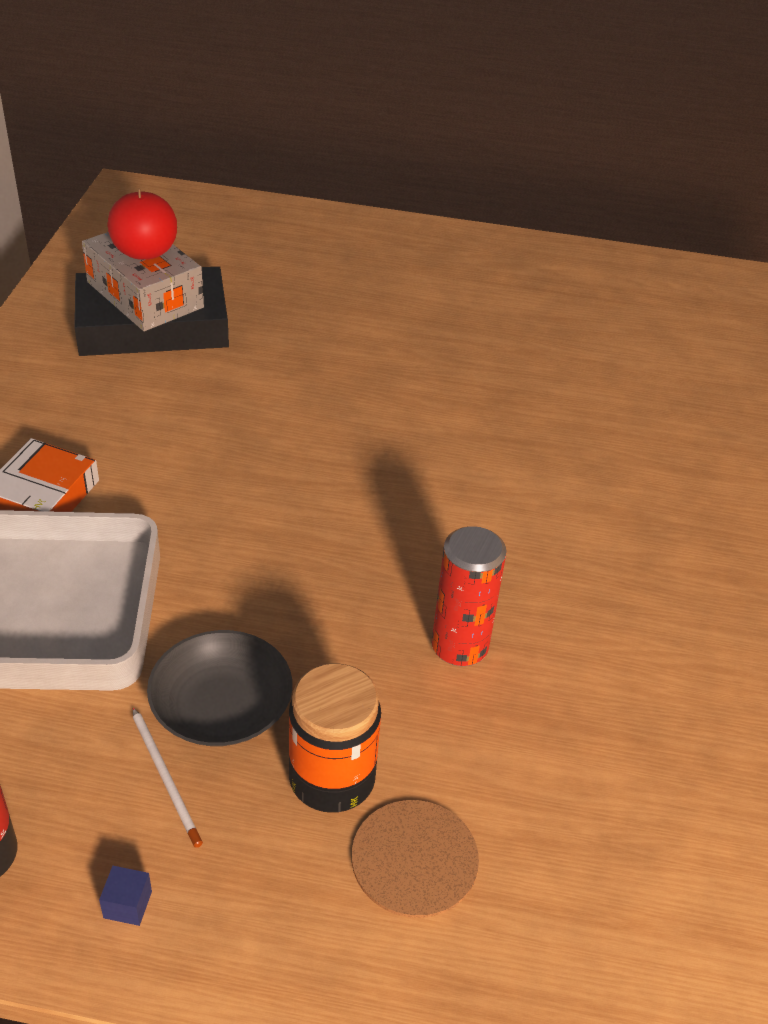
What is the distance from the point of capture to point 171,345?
1384 mm

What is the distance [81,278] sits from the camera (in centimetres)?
141.5

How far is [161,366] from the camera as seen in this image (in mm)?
1368

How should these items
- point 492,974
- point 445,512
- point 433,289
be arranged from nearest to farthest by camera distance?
point 492,974
point 445,512
point 433,289

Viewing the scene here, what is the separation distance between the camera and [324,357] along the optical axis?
1397mm

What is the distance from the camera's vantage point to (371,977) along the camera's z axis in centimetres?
86.3

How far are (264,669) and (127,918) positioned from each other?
0.813ft

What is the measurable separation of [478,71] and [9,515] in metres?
3.245

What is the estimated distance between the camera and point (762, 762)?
3.338 ft

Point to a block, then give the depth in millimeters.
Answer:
(125, 895), 868 millimeters

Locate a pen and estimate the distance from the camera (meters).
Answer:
[167,780], 0.963 meters

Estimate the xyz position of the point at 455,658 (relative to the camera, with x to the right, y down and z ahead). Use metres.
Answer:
(0.064, 0.132, 1.063)

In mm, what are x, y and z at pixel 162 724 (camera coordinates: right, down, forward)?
(-183, 176, 978)

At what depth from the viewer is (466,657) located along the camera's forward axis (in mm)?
1061

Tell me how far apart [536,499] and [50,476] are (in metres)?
0.497

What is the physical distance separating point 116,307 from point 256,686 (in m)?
0.552

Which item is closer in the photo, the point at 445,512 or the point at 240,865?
the point at 240,865

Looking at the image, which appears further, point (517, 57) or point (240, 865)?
point (517, 57)

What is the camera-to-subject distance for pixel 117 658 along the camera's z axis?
101.5 centimetres
